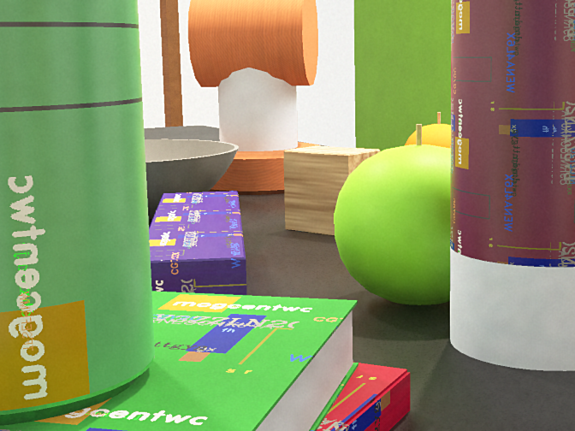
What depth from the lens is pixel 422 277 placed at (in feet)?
1.411

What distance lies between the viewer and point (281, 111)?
33.22 inches

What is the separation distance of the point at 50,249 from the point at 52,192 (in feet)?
0.042

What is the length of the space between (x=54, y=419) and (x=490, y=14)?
0.216 metres

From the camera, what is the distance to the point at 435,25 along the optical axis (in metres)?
1.787

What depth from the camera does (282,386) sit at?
24.6cm

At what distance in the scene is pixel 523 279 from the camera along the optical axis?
0.360 meters

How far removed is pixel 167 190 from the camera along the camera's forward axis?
68.4cm

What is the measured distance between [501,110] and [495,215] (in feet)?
0.129

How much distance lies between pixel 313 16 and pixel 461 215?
521 mm

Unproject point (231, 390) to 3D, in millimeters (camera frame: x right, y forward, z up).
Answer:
(-14, 244, -44)

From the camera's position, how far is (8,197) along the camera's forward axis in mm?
214

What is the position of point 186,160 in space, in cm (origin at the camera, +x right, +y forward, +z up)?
(-7.0, 67.5, 3.8)

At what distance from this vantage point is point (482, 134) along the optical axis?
1.190 ft

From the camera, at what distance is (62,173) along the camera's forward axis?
219 millimetres

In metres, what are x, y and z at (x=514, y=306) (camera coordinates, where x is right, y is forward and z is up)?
(0.086, 0.364, -0.034)
